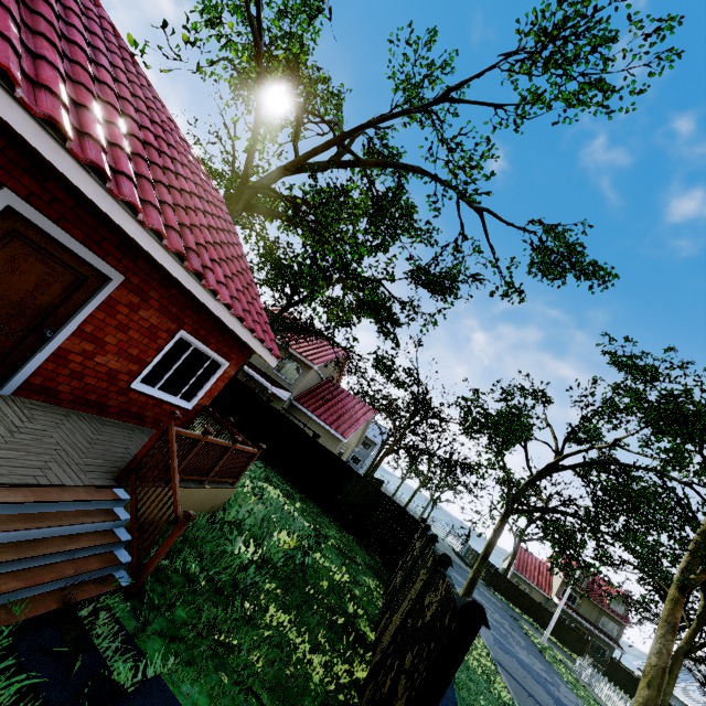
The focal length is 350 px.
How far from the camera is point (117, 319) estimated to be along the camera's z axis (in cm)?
569

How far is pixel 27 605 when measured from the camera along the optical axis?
10.7 ft

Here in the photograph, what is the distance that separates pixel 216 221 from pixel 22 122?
224 inches

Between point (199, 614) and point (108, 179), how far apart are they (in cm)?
563

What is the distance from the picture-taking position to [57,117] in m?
3.38

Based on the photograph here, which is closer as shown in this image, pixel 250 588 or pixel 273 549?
pixel 250 588

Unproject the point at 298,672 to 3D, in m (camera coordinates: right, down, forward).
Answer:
(-0.81, 4.71, 5.21)

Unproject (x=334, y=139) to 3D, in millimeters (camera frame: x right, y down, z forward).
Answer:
(-956, -11215, 18547)

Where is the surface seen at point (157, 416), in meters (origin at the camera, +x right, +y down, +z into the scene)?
(-4.24, 1.38, 7.65)

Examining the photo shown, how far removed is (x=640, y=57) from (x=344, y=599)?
2226cm

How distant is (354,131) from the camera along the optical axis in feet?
60.2

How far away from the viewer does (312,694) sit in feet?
16.6

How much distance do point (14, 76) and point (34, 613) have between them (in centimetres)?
473

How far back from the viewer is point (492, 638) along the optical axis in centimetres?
1802

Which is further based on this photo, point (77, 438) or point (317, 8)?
point (317, 8)

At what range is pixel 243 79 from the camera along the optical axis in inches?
471

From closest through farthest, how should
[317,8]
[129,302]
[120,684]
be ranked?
[120,684], [129,302], [317,8]

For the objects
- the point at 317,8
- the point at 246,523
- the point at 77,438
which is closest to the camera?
the point at 77,438

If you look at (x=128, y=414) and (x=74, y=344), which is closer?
(x=74, y=344)

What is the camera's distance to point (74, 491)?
4.11 m

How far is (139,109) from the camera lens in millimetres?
6441

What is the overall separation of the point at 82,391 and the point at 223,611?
4.14m

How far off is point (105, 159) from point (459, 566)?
48342mm
